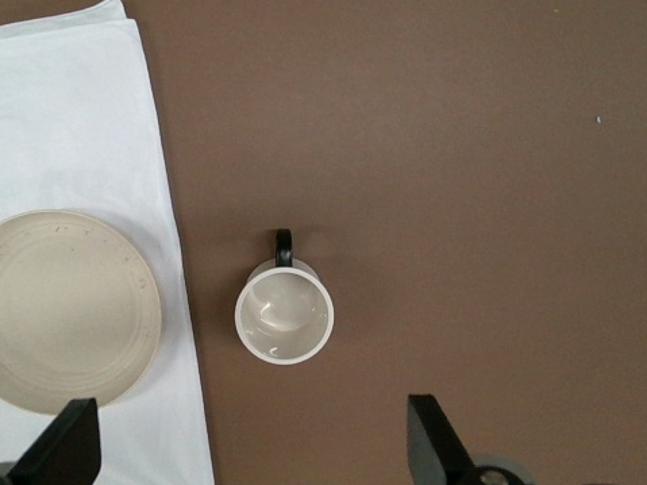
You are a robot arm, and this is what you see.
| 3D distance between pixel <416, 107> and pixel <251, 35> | 19.4 cm |
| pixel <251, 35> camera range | 54.4 cm |
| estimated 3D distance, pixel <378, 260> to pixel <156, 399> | 29.8 cm |
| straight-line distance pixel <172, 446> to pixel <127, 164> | 32.6 cm |
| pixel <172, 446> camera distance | 60.1 cm |
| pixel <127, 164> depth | 55.0 cm |
